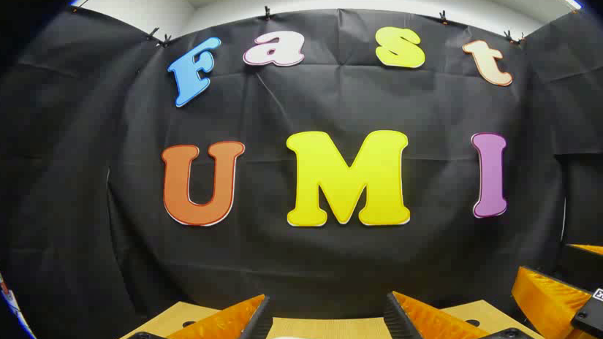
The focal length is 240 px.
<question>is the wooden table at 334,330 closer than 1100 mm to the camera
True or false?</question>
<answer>True.</answer>
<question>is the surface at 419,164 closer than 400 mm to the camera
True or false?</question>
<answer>False.</answer>
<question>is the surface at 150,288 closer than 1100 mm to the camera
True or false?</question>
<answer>True.</answer>
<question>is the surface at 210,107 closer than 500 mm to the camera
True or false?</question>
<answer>False.</answer>
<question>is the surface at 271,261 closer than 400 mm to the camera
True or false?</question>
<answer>False.</answer>
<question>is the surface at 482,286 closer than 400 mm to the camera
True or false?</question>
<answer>False.</answer>
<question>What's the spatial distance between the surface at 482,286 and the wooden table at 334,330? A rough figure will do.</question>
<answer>Between the surface at 482,286 and the wooden table at 334,330, the distance is 565 mm.</answer>
